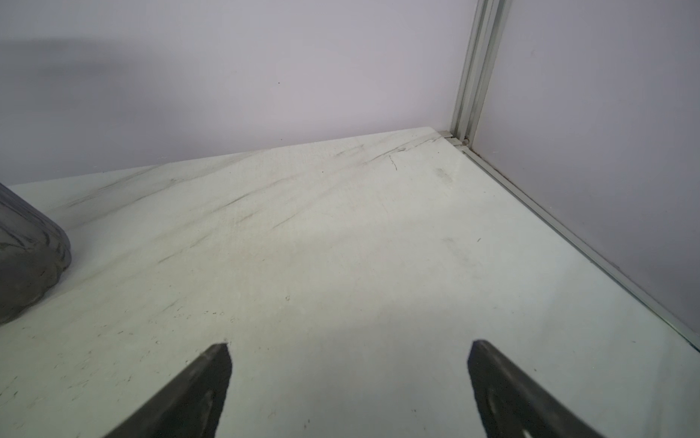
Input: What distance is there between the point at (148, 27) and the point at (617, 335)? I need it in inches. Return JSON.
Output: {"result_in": 20.5}
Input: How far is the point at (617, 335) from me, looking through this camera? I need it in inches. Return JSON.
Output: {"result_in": 7.2}
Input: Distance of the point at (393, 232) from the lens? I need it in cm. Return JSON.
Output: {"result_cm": 25.6}
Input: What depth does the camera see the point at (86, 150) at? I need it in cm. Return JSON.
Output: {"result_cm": 33.5}
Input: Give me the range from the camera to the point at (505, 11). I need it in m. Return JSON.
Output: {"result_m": 0.341}
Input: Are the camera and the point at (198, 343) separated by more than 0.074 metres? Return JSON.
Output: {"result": true}
